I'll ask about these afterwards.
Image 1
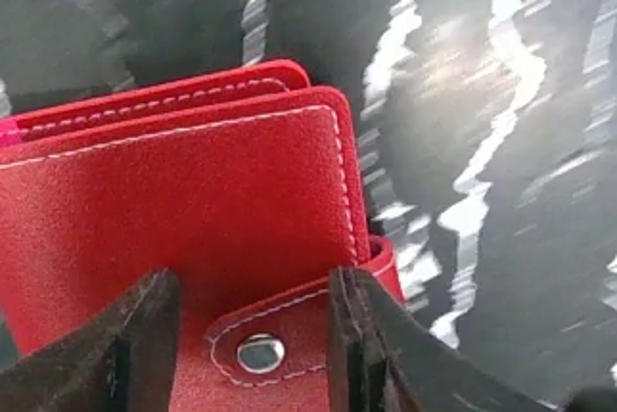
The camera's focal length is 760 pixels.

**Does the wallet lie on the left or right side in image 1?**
left

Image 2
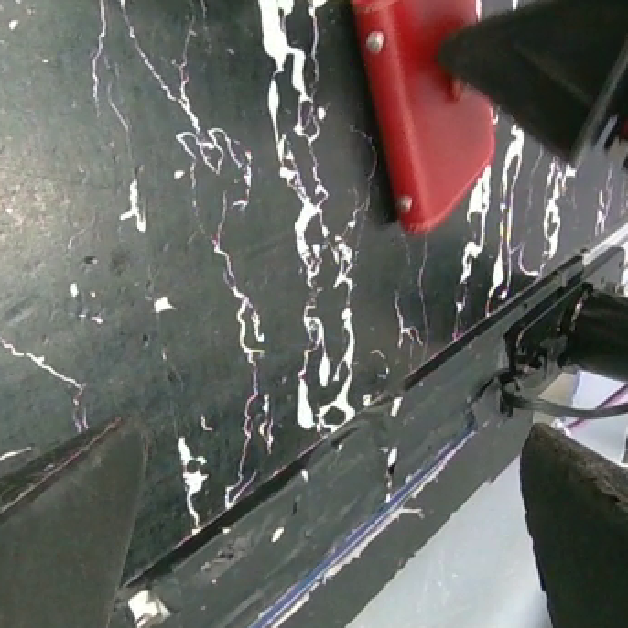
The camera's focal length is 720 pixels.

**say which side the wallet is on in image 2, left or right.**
right

